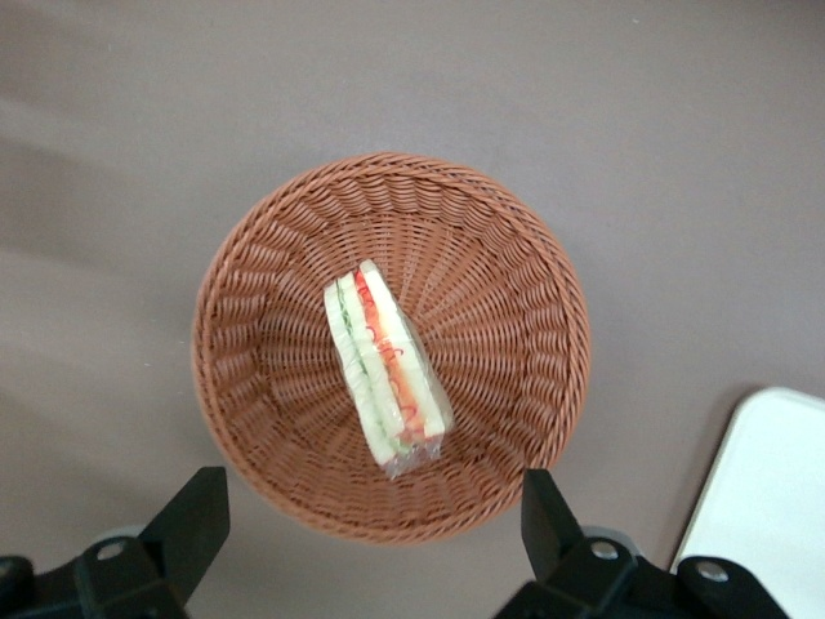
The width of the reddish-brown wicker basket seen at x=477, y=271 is 0.289 m.
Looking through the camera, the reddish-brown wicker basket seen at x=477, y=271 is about 0.400 m away.
